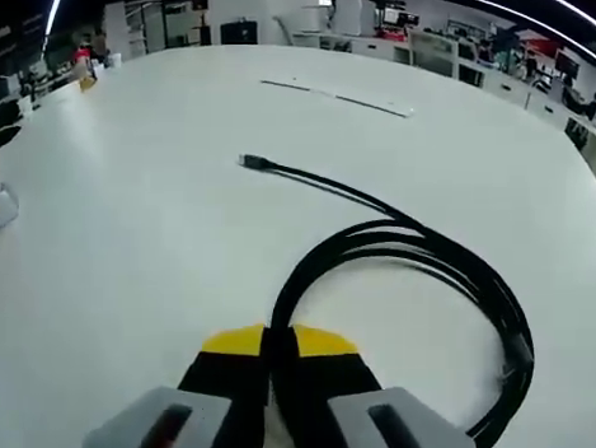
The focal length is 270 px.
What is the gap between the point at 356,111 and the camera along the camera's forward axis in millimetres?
369

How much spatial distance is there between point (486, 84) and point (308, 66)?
74.06 inches

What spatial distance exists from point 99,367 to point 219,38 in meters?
3.817

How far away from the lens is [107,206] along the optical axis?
0.654 ft

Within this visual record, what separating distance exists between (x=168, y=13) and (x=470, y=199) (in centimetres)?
724.1

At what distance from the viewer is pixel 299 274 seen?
149 mm

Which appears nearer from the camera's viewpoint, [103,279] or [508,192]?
[103,279]

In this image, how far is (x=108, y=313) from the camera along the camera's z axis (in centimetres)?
12.7

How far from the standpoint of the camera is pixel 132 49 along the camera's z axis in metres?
4.540

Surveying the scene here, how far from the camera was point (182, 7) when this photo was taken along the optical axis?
14.388ft

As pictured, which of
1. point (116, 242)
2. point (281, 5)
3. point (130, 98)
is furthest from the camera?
point (281, 5)

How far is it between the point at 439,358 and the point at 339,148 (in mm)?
224

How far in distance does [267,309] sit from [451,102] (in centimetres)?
58.9

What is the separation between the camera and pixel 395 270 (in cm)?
16.2

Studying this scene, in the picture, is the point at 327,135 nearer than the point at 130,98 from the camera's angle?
Yes

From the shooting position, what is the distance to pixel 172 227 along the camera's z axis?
0.185m

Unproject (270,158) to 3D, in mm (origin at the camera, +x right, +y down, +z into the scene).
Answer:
(-27, -64, 258)

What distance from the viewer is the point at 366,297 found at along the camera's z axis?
0.149 meters

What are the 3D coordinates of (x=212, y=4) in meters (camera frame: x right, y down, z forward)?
(-1.064, -2.880, 2.514)

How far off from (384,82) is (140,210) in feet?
1.917

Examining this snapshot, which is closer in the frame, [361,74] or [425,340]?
[425,340]

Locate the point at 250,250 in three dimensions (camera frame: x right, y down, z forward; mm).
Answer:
(-30, 17, 172)

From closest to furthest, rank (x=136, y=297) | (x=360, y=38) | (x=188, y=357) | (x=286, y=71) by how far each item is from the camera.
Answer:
(x=188, y=357) → (x=136, y=297) → (x=286, y=71) → (x=360, y=38)
